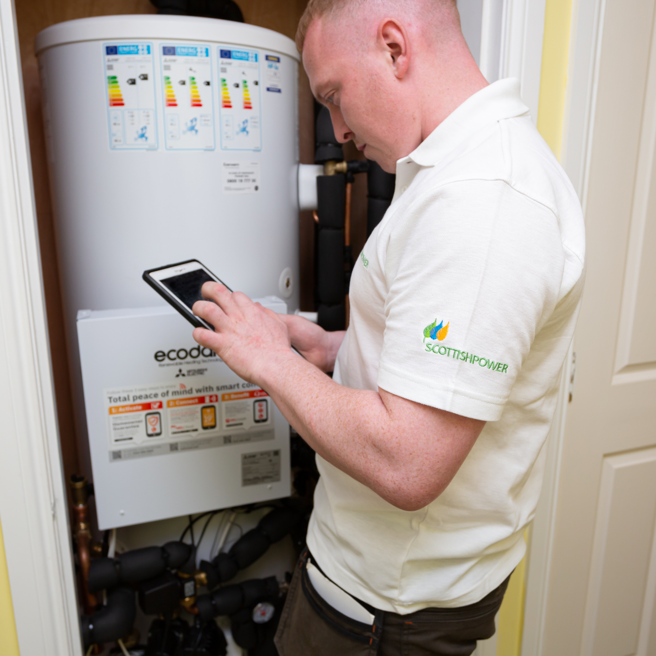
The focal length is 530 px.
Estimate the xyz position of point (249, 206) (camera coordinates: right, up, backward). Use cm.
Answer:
(-16, 24, -106)

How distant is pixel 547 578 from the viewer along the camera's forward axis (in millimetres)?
1245

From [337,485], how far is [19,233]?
22.2 inches

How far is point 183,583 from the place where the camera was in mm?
1161

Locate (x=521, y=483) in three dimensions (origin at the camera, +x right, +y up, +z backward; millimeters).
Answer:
(260, -209, -713)

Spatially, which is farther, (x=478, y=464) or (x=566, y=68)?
(x=566, y=68)

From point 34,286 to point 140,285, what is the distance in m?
0.27

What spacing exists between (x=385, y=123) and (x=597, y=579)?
124cm

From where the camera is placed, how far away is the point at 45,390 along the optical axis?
2.60ft

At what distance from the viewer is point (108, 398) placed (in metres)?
0.97

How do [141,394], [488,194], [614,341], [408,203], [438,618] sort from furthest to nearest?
1. [614,341]
2. [141,394]
3. [438,618]
4. [408,203]
5. [488,194]

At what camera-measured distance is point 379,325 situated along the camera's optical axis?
687mm

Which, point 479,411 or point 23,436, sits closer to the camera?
point 479,411

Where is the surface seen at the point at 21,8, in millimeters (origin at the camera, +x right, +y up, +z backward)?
(-696, 725, -1204)

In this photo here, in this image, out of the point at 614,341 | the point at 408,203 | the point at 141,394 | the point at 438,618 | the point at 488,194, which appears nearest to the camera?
the point at 488,194

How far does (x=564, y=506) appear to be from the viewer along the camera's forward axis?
4.03 ft

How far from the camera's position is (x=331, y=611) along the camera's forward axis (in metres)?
0.78

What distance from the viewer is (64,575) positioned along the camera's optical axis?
0.86 meters

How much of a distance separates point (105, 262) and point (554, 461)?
103 cm

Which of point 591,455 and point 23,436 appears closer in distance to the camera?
point 23,436

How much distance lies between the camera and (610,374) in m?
1.19

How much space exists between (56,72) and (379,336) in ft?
2.56

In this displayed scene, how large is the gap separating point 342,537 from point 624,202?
0.88 meters
